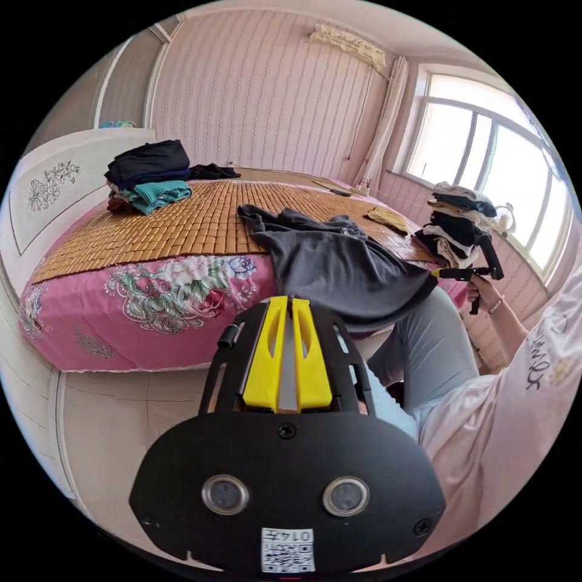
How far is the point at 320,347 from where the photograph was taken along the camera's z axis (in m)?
0.084

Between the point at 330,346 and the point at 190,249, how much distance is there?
0.336 meters

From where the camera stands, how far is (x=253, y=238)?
0.373 metres

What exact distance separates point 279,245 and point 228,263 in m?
0.108

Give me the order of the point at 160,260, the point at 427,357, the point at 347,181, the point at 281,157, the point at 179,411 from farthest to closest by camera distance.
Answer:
the point at 347,181 → the point at 281,157 → the point at 179,411 → the point at 427,357 → the point at 160,260

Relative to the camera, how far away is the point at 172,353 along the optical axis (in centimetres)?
33.3

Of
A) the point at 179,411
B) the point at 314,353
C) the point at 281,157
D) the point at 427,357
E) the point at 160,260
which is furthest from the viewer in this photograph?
the point at 281,157

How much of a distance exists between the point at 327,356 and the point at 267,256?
294 millimetres

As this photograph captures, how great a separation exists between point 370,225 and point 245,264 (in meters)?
0.606

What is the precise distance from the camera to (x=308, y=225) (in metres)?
0.403

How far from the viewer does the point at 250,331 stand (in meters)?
0.090

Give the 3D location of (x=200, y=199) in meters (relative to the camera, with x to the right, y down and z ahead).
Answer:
(-0.356, -0.376, 0.543)

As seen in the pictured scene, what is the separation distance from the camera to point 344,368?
0.072 m

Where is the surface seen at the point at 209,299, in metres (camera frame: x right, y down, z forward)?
(-0.141, 0.004, 0.269)

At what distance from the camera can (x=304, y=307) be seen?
0.112 metres

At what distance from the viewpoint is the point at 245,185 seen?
0.810 m

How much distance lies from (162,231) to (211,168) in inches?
36.06

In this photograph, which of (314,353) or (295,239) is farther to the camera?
(295,239)

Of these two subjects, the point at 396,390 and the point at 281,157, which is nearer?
the point at 396,390

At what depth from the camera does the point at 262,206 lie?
57.6cm

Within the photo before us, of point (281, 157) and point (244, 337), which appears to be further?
point (281, 157)

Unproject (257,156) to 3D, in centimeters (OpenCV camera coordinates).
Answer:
(-39.2, -158.9, 151.8)

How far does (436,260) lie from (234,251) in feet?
2.535
